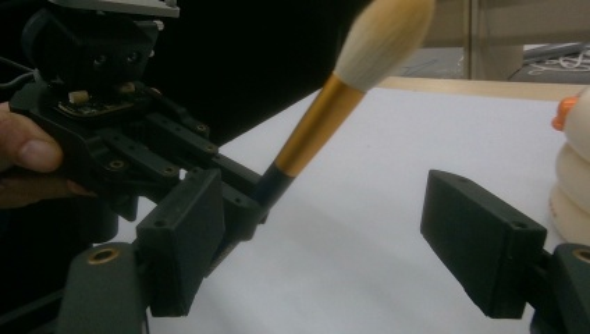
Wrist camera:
| the gold ferrule seen at x=334, y=103 depth from viewpoint | 0.11 metres |
| the gold ferrule seen at x=334, y=103 overall length | 0.04 metres |
